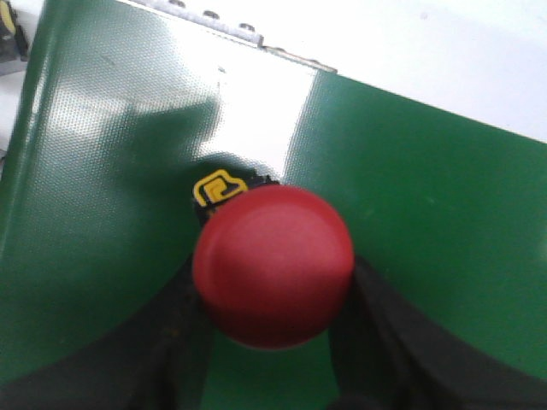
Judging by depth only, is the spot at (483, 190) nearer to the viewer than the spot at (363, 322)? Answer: No.
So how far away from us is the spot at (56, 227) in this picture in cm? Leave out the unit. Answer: 15.8
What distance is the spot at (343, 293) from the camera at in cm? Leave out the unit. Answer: 10.5
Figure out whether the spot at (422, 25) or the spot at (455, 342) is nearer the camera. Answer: spot at (455, 342)
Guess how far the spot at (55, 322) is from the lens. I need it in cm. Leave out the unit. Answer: 16.1
